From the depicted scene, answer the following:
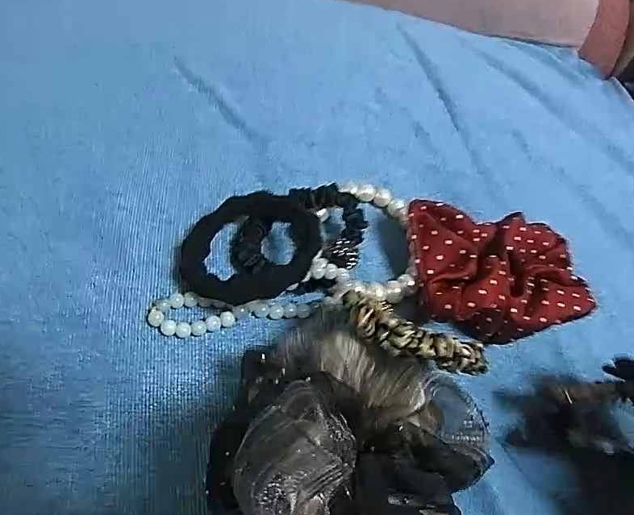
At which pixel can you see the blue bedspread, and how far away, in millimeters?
(0, 166), 197 millimeters

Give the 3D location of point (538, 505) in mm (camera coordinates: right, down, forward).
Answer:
(90, 96, 166)

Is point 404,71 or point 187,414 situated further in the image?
point 404,71

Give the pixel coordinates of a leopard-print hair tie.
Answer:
(412, 334)

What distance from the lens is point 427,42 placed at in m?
0.41

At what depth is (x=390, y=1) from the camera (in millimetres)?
483

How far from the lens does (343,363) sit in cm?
13.3

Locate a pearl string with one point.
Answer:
(227, 310)

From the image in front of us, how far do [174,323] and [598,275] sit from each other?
249 mm

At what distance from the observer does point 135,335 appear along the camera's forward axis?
0.17 meters

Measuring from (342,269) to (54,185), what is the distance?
0.13m

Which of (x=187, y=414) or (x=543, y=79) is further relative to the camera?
(x=543, y=79)

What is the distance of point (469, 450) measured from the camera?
0.373 ft

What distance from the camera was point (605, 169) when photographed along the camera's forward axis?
1.209ft

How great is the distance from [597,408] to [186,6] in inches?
15.21

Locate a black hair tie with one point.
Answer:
[242,254]

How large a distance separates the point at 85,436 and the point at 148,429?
21mm

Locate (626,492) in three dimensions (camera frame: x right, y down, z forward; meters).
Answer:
(0.148, 0.105, 0.182)

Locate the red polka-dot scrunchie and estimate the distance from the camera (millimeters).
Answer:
[494,271], 195 millimeters

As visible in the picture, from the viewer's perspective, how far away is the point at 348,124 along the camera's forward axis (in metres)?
0.29

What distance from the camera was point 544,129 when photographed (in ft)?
1.23

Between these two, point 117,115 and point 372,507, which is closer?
point 372,507

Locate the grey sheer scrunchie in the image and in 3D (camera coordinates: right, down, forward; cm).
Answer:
(323,439), at (0.1, 3.8, 9.9)
